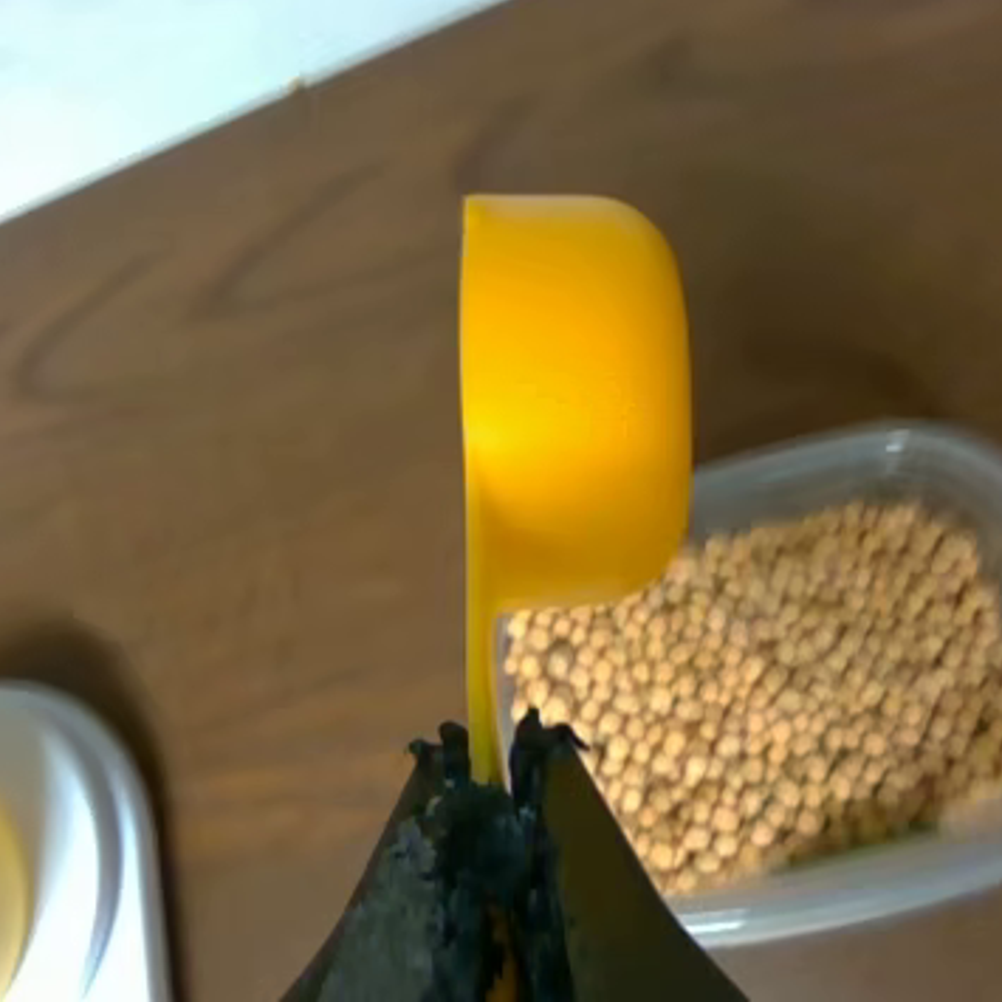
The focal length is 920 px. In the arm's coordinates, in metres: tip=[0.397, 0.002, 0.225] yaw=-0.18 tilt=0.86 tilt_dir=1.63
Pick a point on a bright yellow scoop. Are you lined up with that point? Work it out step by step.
Bright yellow scoop: pixel (571, 396)
Spot straight below the gripper: (640, 857)
Error right in the picture ≈ 0.014 m (measured in the arm's xy plane; from this camera angle, the point appears left of the landing spot)
Error up in the picture ≈ 0.042 m
Picture right, in the arm's axes = (cos(yaw), sin(yaw)) = (cos(-0.18), sin(-0.18)) = (0.984, -0.179)
Picture up, in the arm's axes = (-sin(yaw), cos(yaw)) = (0.179, 0.984)
Move = error right × picture right + error up × picture up = 0.014 × (0.984, -0.179) + 0.042 × (0.179, 0.984) = (0.021, 0.039) m
Target = tip + move = (0.397, 0.002) + (0.021, 0.039) = (0.418, 0.041) m
Length of the move = √(0.021² + 0.039²) = 0.044 m
Lined up (within 0.02 m)? 0.044 ≥ 0.02, so no
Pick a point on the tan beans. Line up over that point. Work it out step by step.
Tan beans: pixel (817, 664)
Spot straight below the gripper: (640, 857)
Error right in the picture ≈ 0.052 m
Error up in the picture ≈ 0.052 m
Picture right, in the arm's axes = (cos(yaw), sin(yaw)) = (cos(-0.18), sin(-0.18)) = (0.984, -0.179)
Picture up, in the arm's axes = (-sin(yaw), cos(yaw)) = (0.179, 0.984)
Move = error right × picture right + error up × picture up = 0.052 × (0.984, -0.179) + 0.052 × (0.179, 0.984) = (0.060, 0.042) m
Target = tip + move = (0.397, 0.002) + (0.060, 0.042) = (0.457, 0.044) m
Length of the move = √(0.060² + 0.042²) = 0.073 m
Lined up before the move (within 0.02 m)? 0.073 ≥ 0.02, so no
